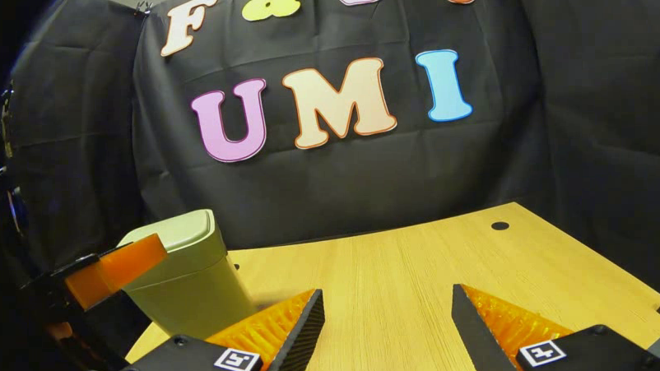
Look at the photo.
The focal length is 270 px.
Prompt: Point to the desk, then give the depth in centimetres.
Response: <392, 286>, 54 cm

Prompt: In this picture, how far from the camera is the bin? Give it in centimetres. A rough figure will do.
Response: 32 cm.

